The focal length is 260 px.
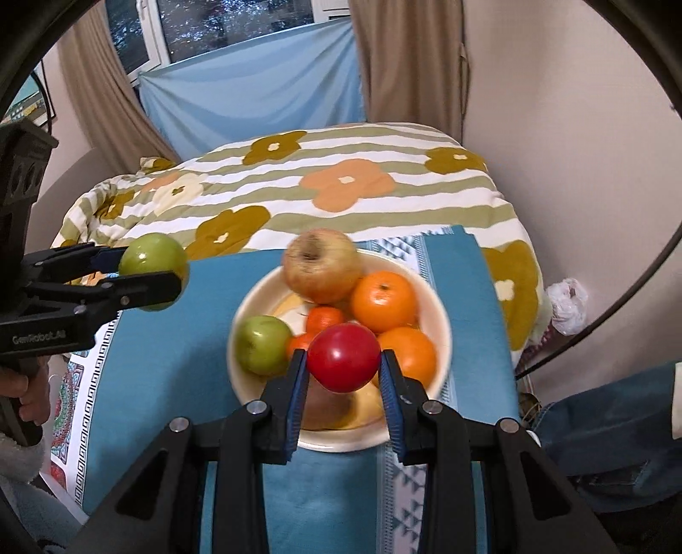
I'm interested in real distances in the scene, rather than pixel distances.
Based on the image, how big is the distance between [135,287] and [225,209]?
74.1cm

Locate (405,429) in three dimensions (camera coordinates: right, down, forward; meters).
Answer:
(0.020, 0.043, 0.071)

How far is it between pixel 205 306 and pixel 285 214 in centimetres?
44.4

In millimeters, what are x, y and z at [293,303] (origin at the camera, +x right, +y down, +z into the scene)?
(-51, 13, 278)

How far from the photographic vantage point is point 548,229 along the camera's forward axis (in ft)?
2.038

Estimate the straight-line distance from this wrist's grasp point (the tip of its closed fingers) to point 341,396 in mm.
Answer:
72

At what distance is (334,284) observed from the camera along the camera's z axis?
21.8cm

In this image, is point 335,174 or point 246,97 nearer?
point 335,174

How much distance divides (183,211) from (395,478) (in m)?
0.987

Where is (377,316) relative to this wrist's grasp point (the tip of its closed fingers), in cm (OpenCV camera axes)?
(3.0, -1.6, 8.7)

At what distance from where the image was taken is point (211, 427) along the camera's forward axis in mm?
70

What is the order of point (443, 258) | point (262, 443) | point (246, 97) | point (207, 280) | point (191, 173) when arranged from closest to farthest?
point (262, 443) → point (443, 258) → point (207, 280) → point (191, 173) → point (246, 97)

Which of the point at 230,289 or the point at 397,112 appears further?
the point at 397,112

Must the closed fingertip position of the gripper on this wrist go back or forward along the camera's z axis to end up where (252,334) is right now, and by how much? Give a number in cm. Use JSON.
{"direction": "forward", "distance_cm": 7.6}

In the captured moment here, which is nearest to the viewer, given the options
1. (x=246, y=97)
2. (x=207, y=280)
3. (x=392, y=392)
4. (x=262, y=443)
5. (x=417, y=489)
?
(x=262, y=443)

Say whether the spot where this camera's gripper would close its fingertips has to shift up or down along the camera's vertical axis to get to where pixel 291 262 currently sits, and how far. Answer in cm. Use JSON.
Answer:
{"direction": "up", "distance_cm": 6.2}

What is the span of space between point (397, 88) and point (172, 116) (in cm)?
128.6

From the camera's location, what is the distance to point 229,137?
125.1cm

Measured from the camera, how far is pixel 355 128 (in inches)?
37.19

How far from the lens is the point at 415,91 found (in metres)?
0.996

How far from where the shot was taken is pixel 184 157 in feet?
4.239

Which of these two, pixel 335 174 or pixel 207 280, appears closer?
pixel 207 280

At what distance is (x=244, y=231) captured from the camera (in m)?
0.660

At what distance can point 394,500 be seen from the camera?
160mm

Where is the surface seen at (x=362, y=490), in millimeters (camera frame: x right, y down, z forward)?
(17, 163, 169)

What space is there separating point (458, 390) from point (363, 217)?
524mm

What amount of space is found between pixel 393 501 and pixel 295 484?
83 millimetres
